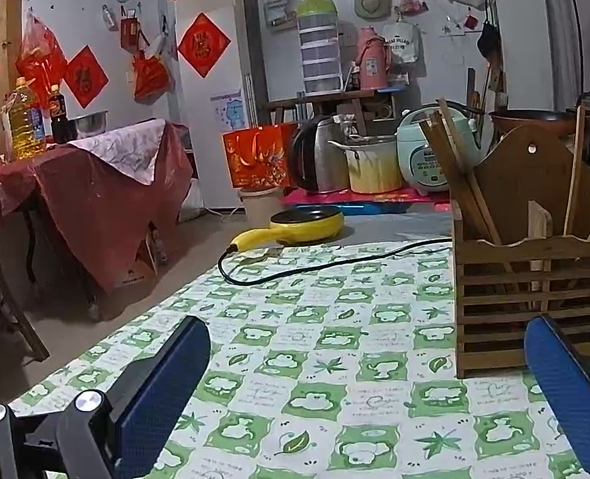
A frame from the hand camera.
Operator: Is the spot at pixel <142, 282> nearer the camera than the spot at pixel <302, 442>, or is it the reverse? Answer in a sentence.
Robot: Of the spot at pixel <142, 282> and the spot at pixel <302, 442>, the one in front from the camera's view is the spot at pixel <302, 442>.
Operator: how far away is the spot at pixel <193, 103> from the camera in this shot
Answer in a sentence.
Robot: The spot at pixel <193, 103> appears at a camera distance of 2.52m.
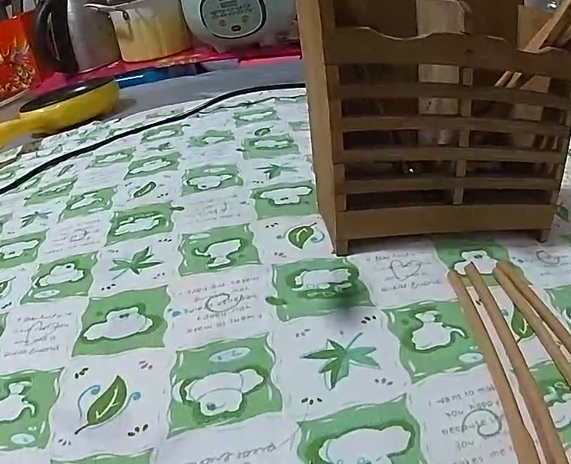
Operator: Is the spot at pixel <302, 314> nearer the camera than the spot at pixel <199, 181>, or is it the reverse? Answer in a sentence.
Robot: Of the spot at pixel <302, 314> and the spot at pixel <199, 181>, the one in front from the camera's view is the spot at pixel <302, 314>.
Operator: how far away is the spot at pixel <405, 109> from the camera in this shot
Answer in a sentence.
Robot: The spot at pixel <405, 109> appears at a camera distance of 0.22m.
